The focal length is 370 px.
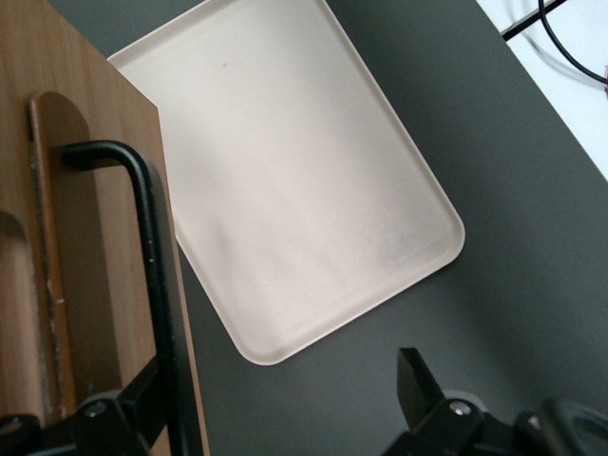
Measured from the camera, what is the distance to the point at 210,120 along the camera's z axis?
0.402m

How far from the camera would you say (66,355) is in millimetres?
119

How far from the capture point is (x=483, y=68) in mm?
397

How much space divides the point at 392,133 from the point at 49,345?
1.174 feet

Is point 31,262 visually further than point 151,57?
No

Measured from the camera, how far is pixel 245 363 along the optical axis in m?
0.388

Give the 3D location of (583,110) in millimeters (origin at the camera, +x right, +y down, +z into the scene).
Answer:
(299, -128, 394)

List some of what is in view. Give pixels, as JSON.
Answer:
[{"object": "black wire handle", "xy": [152, 247]}]

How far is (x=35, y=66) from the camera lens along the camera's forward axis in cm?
13.6

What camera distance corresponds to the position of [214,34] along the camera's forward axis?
0.408 m

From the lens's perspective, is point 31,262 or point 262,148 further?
point 262,148

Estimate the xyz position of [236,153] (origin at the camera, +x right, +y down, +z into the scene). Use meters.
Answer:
(-0.079, -0.082, 0.400)

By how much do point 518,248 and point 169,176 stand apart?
0.383 meters

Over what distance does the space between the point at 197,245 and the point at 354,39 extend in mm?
286

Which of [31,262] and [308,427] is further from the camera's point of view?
[308,427]

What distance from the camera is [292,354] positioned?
38.5 cm

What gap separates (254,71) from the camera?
404mm

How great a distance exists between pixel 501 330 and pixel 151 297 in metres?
0.371
